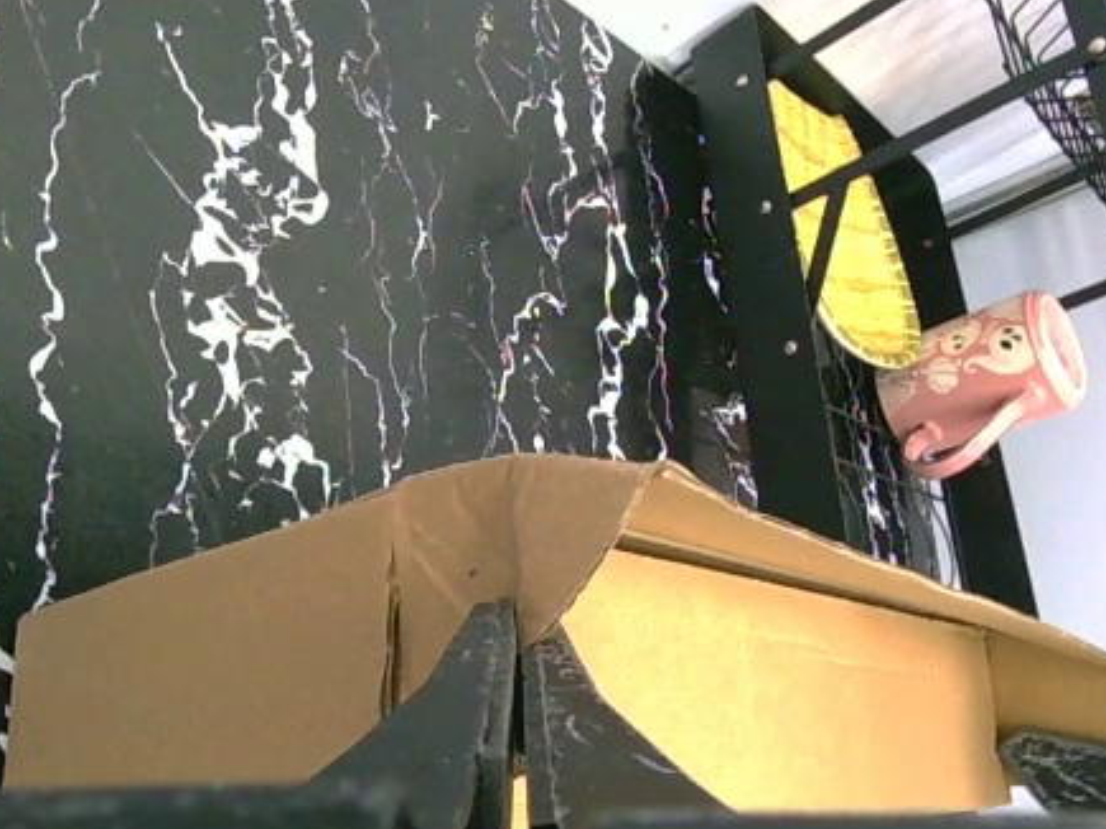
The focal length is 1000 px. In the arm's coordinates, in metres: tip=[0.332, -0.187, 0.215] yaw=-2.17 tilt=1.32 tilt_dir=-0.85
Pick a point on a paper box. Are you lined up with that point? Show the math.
Paper box: at (146, 654)
Where the gripper would land if lowered vertically: (29, 742)
Error right in the image ≈ -0.011 m (measured parallel to the ground, though from here the point appears right of the landing spot)
Error up in the image ≈ 0.011 m
Image right, in the arm's axes = (cos(yaw), sin(yaw)) = (cos(-2.17), sin(-2.17)) = (-0.564, -0.826)
Image up, in the arm's axes = (-sin(yaw), cos(yaw)) = (0.826, -0.564)
Move = error right × image right + error up × image up = -0.011 × (-0.564, -0.826) + 0.011 × (0.826, -0.564) = (0.015, 0.003) m
Target = tip + move = (0.332, -0.187) + (0.015, 0.003) = (0.347, -0.184) m
Distance to move = √(0.015² + 0.003²) = 0.015 m
Lined up (within 0.02 m)? 0.015 < 0.02, so yes
